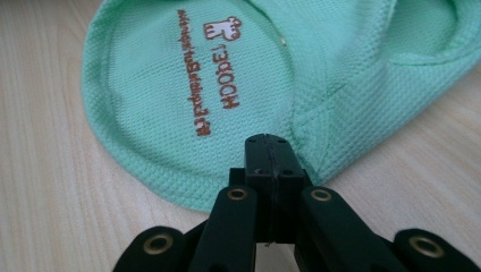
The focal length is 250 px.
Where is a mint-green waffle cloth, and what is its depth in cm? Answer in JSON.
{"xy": [211, 71], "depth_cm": 13.0}
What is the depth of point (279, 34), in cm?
13.2
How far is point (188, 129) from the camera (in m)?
0.114
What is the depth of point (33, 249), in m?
0.119
